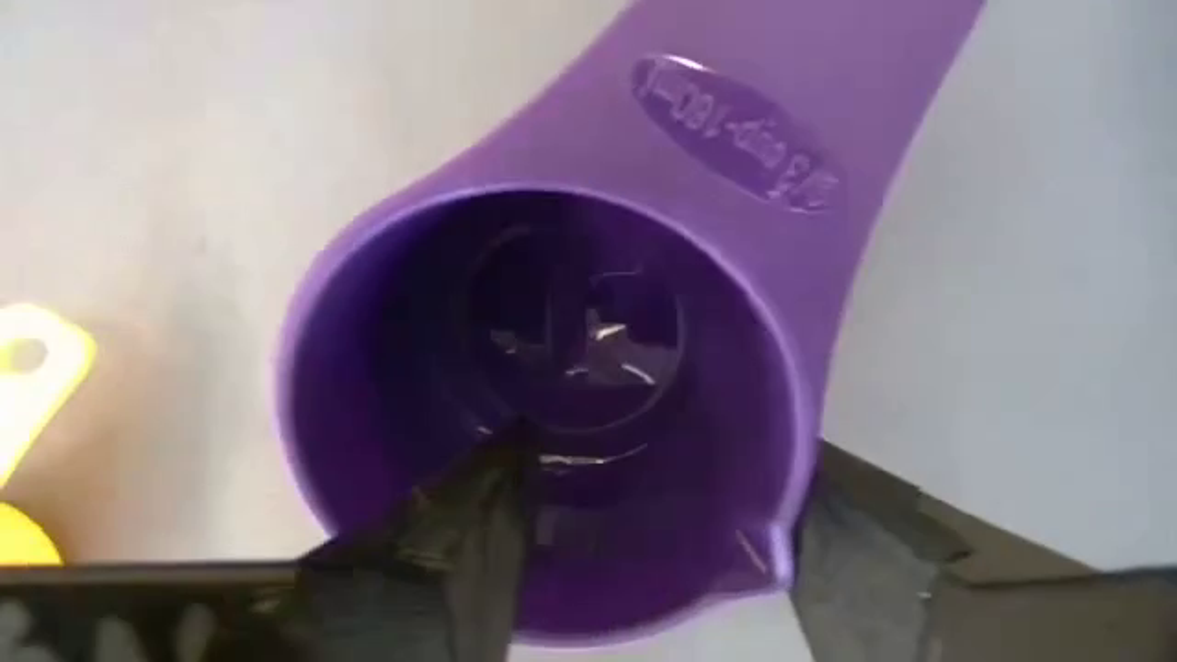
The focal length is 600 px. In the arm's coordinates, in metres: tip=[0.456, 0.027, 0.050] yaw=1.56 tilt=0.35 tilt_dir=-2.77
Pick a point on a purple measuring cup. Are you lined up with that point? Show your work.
Purple measuring cup: pixel (550, 350)
Where the gripper would land: (653, 422)
Error right in the image: about -0.023 m
Error up in the image: about 0.016 m
Image right, in the arm's axes = (cos(yaw), sin(yaw)) = (cos(1.56), sin(1.56)) = (0.011, 1.000)
Image up, in the arm's axes = (-sin(yaw), cos(yaw)) = (-1.000, 0.011)
Move = error right * image right + error up * image up = -0.023 * (0.011, 1.000) + 0.016 * (-1.000, 0.011) = (-0.016, -0.023) m
Goal = tip + move = (0.456, 0.027) + (-0.016, -0.023) = (0.440, 0.004) m
Length of the move = sqrt((-0.016)^2 + (-0.023)^2) = 0.028 m
Lined up (within 0.02 m)? 0.028 >= 0.02, so no
